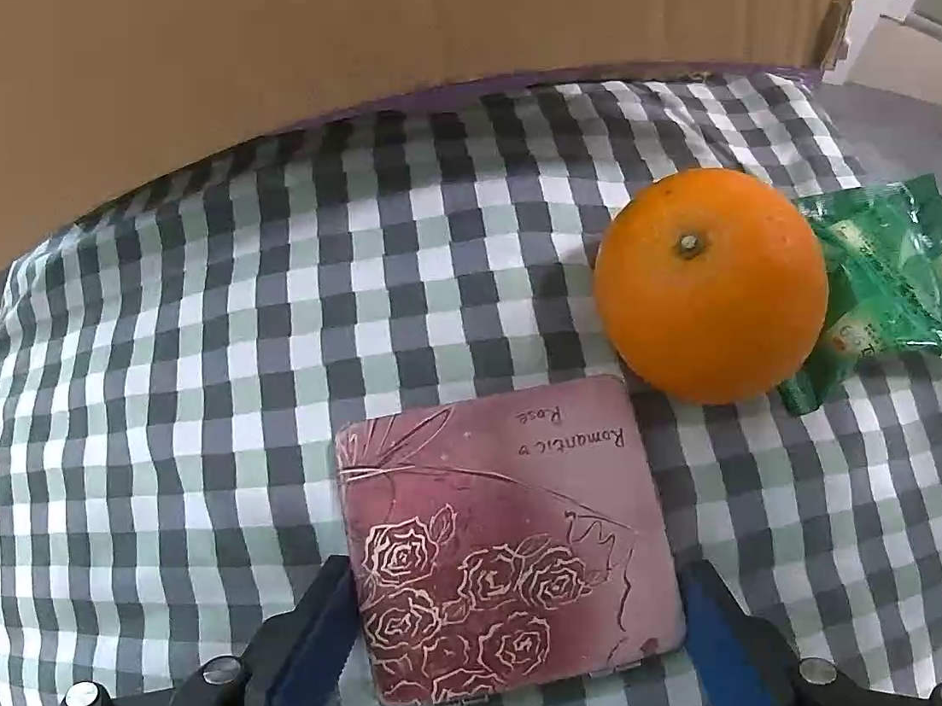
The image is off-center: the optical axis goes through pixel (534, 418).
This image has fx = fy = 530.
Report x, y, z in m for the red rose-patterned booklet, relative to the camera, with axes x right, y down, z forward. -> (-0.004, 0.027, 0.129)
